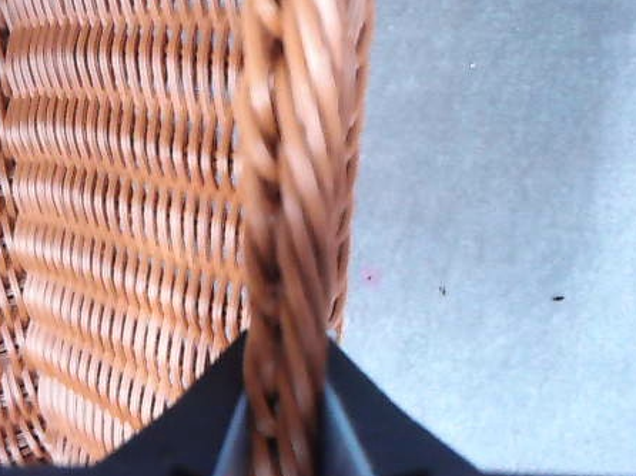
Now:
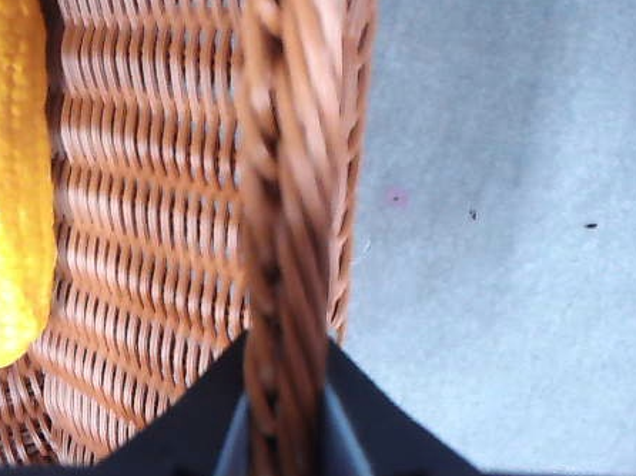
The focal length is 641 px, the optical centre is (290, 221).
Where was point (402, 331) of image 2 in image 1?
hidden
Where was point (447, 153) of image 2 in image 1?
[413, 233]
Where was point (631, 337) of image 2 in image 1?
[611, 409]
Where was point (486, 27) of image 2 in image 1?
[439, 118]
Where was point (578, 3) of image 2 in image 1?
[522, 90]
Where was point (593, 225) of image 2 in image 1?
[560, 298]
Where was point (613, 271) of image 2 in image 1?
[586, 343]
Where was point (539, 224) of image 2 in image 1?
[507, 298]
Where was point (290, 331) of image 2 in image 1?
moved
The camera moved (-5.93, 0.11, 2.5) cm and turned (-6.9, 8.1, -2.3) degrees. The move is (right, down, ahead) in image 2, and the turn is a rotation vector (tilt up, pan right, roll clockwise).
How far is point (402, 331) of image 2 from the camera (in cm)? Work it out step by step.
In image 1: hidden, so can't triangulate
Depth by eye ≈ 32.7 cm
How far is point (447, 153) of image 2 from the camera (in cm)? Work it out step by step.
In image 1: (413, 233)
Lens distortion: small
Without the rotation = (413, 233) rotated by (6.9, -8.1, 2.3) degrees = (322, 159)
Shift in x = 322 - 447 = -125 px
Pixels from centre = 322 - 290 = 32 px
Depth = (focal length * move right - pixels from centre * move ahead) / shift = (641 * (-5.93) - 32 * 2.5) / (-125) = (-3801.13 - 80) / (-125) = -3881.13 / (-125) = 31.0 cm
